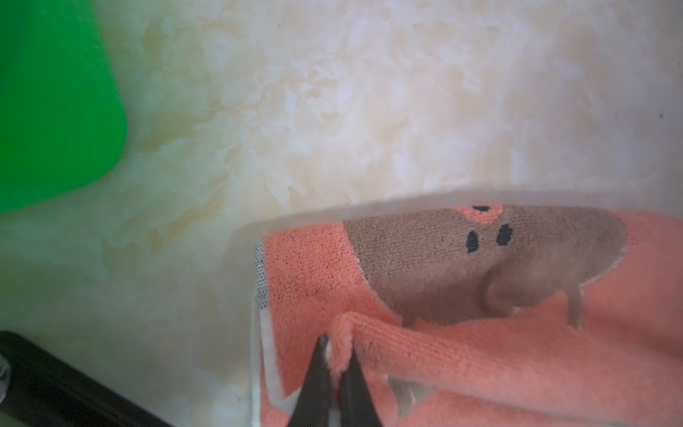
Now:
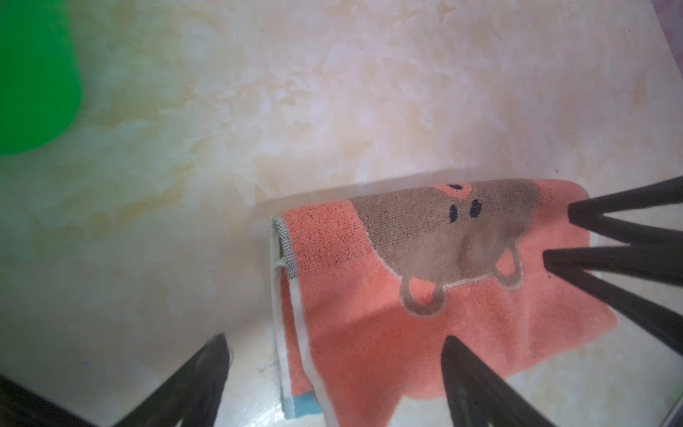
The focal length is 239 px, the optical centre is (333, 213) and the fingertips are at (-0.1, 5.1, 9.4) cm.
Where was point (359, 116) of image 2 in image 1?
[391, 94]
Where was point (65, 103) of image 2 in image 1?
[115, 134]
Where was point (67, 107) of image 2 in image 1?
[116, 138]
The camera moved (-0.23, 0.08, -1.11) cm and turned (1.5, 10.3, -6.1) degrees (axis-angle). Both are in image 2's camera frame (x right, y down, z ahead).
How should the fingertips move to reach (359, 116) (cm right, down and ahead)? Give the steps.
Same point in image 1: (391, 94)
Lens distortion: small
Without the rotation = (391, 94) rotated by (-1.5, -10.3, 6.1) degrees = (358, 109)
Disparity in y = 109 - 116 = -7 px, too small to triangulate
Depth by eye ~ 18.3 cm
Right of the camera ~ 2.0 cm
Down from the camera ~ -6.9 cm
From the fingertips = (right, down, depth) - fingertips = (2.0, -6.9, 18.3) - (-0.1, 5.1, 9.4) = (2.1, -12.0, 8.9) cm
Between the fingers? no
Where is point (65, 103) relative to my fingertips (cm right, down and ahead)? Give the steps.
Same point in image 1: (115, 134)
Lens distortion: small
Without the rotation = (115, 134) rotated by (-1.5, -10.3, 6.1) degrees = (35, 95)
Disparity in x = 35 - 65 = -30 px
Pixels from centre = 35 - 333 = -298 px
Depth = (focal length * move right - pixels from centre * move ahead) / disparity = (239 * (-0.23) - (-298) * (-1.11)) / (-30) = (-54.97 - 330.78) / (-30) = -385.75 / (-30) = 12.9 cm
Right of the camera ~ -14.5 cm
Down from the camera ~ -5.6 cm
From the fingertips = (right, down, depth) - fingertips = (-14.5, -5.6, 12.9) - (-0.1, 5.1, 9.4) = (-14.4, -10.7, 3.5) cm
Between the fingers? no
